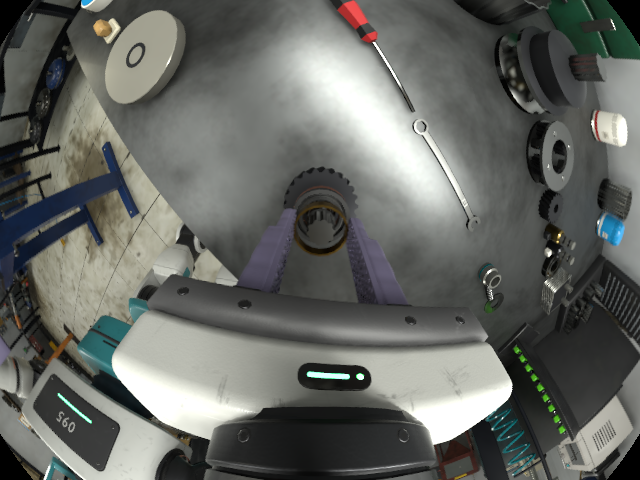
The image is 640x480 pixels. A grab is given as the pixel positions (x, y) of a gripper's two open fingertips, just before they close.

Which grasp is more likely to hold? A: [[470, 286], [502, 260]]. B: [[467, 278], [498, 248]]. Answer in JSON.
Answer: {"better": "A", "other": "slips"}

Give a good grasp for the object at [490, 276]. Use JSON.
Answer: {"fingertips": [[476, 283], [496, 260]]}

